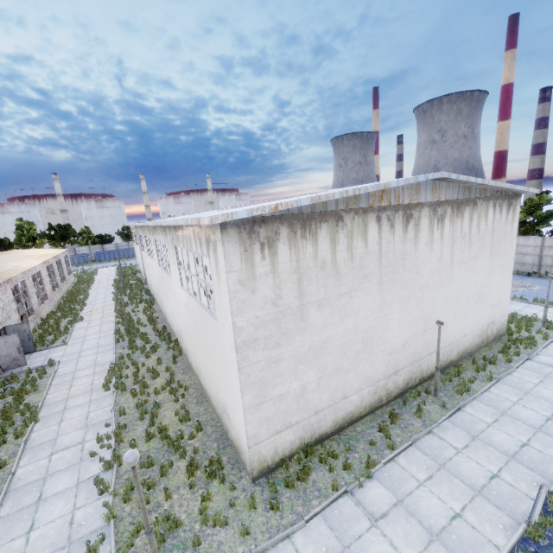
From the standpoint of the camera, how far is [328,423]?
32.3 feet

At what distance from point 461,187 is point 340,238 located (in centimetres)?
695

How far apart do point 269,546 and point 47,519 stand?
6.53m

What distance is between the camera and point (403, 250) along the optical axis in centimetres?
1038

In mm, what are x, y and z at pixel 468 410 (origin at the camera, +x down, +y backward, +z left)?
(5220, -10742, -7469)

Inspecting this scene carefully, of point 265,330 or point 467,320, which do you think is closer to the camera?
point 265,330

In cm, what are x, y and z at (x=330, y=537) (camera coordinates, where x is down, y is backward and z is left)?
(660, -698, -136)

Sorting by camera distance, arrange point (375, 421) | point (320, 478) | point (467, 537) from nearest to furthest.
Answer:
1. point (467, 537)
2. point (320, 478)
3. point (375, 421)

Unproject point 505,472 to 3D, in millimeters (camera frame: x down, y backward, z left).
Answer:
(5845, -8258, -6826)

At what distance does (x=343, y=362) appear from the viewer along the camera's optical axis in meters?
9.73

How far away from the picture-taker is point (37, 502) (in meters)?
8.52

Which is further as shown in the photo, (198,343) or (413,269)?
(198,343)

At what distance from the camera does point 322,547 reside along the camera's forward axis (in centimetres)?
680

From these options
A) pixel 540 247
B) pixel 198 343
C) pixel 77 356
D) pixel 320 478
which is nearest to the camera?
pixel 320 478

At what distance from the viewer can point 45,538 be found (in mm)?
7504

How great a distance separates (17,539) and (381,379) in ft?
39.8

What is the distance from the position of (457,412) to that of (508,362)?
5237mm

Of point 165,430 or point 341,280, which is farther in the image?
point 165,430

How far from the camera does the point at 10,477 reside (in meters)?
9.33

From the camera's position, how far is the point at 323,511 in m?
7.61

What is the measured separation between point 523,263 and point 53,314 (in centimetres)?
4709

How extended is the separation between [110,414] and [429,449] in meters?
12.8

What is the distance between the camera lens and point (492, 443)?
9.24 m
